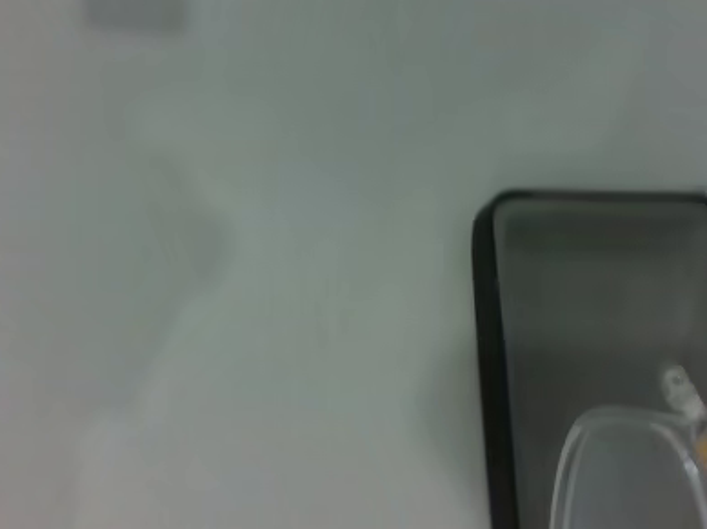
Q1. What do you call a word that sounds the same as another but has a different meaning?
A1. It's called a homophone.

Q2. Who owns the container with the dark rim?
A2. I can't tell who owns it from the photo.

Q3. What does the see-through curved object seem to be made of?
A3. Clear plastic, it seems.

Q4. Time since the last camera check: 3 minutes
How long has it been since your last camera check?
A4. 3 minutes.

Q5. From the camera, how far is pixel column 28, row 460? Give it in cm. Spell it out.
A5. twenty-five centimetres

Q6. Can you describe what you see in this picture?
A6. A blurry view of a pale, smooth surface with part of a grey, black-rimmed container at the right and a clear, curved object in the lower right corner.

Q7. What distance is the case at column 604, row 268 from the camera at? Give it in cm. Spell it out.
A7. twenty-nine centimetres

